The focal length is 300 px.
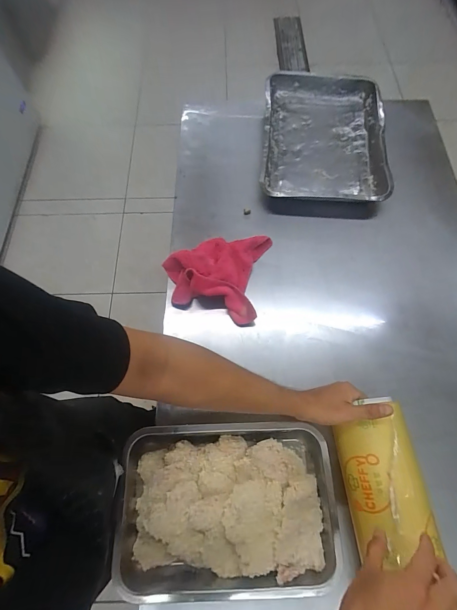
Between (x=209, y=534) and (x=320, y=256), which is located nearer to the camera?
(x=209, y=534)

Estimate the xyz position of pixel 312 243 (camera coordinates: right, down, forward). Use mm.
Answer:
(179, -131, 650)

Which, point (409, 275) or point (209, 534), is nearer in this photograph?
point (209, 534)

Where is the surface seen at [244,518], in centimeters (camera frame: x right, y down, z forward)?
(2.2, 29.5, 42.1)

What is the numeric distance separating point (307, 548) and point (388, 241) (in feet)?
1.85

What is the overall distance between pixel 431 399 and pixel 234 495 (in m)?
0.38

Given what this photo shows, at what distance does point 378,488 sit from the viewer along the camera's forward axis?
1.323 ft

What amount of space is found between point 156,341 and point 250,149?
25.59 inches

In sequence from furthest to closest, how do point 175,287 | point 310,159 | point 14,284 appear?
point 310,159 > point 175,287 > point 14,284

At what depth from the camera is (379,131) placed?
2.302 feet

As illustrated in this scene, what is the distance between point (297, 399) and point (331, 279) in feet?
0.99

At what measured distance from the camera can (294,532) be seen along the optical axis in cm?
42.2

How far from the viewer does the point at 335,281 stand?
2.073 feet

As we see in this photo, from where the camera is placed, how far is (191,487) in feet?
1.42

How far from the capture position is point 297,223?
672 mm

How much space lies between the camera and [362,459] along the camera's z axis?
423mm

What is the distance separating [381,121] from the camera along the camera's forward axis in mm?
725

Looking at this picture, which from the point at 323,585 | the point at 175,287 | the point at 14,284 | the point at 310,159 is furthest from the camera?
the point at 310,159

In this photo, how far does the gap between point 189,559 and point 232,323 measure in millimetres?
373

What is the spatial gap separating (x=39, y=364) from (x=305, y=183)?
0.67 m

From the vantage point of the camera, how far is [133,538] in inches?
17.83

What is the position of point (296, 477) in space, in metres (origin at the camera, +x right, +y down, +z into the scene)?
(0.100, 0.256, 0.452)

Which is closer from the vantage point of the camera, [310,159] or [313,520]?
[313,520]
